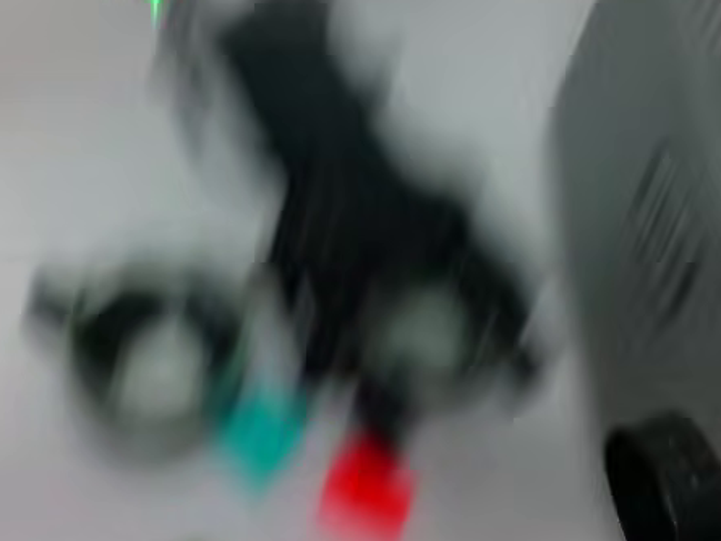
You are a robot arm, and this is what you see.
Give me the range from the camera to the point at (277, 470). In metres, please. ~0.398 metres
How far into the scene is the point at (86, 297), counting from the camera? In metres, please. ~0.417 metres
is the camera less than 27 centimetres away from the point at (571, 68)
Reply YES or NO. NO
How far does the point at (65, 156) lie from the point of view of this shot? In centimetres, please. ~45.2 centimetres
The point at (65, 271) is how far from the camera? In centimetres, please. ~42.6 centimetres
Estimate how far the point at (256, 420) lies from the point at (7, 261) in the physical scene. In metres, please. ~0.131 metres
